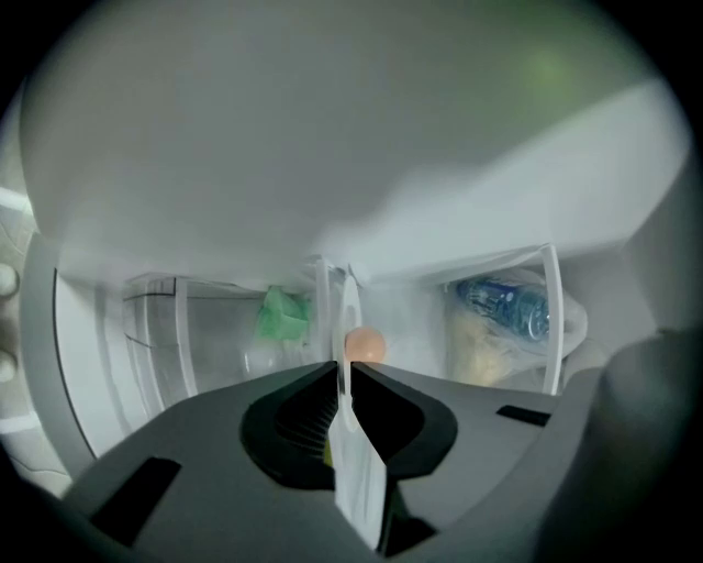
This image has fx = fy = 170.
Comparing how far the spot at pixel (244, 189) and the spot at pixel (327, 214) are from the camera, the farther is the spot at pixel (327, 214).
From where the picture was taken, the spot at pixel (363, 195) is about 8.3 cm away.
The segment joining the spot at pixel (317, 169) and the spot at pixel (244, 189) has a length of 4.1 cm.
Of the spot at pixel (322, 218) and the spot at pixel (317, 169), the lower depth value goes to the spot at pixel (317, 169).
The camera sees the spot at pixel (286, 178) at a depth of 6.8 cm.
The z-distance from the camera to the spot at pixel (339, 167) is 6.5 cm.
